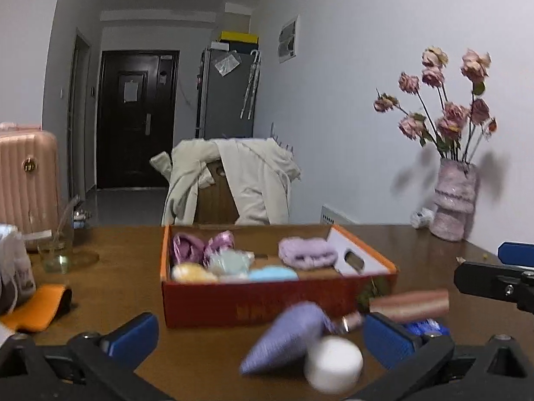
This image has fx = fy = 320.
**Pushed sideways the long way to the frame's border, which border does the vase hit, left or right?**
Left

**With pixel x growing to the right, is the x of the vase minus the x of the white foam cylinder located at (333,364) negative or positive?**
Positive

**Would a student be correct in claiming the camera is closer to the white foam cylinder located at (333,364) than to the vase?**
Yes

